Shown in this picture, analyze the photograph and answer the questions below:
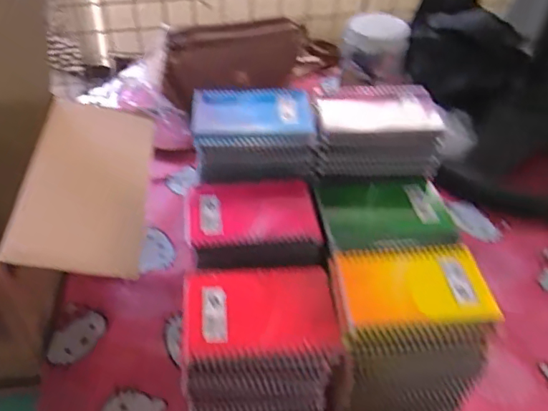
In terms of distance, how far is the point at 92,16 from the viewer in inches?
37.60

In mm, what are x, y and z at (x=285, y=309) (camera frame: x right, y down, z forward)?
(10, 96, 490)

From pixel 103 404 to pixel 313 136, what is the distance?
375 millimetres

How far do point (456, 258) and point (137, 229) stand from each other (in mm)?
340

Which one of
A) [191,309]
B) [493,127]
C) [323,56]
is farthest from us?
[323,56]

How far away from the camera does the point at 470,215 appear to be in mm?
777

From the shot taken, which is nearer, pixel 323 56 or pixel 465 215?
pixel 465 215

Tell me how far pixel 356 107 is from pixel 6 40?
1.790ft

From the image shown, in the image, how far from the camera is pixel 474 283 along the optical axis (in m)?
0.513

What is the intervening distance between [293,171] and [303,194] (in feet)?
0.107

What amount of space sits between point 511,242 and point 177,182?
0.489 metres

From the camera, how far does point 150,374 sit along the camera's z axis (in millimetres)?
594

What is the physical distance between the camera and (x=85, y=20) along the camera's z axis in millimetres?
969

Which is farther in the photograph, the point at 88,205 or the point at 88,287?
the point at 88,287

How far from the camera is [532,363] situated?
24.44 inches

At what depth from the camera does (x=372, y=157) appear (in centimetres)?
59.7

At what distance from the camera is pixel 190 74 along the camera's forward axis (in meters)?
0.851

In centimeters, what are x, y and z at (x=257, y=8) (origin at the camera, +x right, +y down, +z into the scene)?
(-3.3, -38.0, 99.8)

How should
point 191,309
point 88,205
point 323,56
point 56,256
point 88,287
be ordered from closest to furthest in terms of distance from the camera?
1. point 191,309
2. point 56,256
3. point 88,205
4. point 88,287
5. point 323,56

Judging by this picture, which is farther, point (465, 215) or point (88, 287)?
point (465, 215)

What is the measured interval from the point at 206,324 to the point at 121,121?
37.2 centimetres

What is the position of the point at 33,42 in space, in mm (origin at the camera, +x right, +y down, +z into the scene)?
(-365, -247, 760)

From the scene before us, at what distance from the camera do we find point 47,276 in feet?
2.016
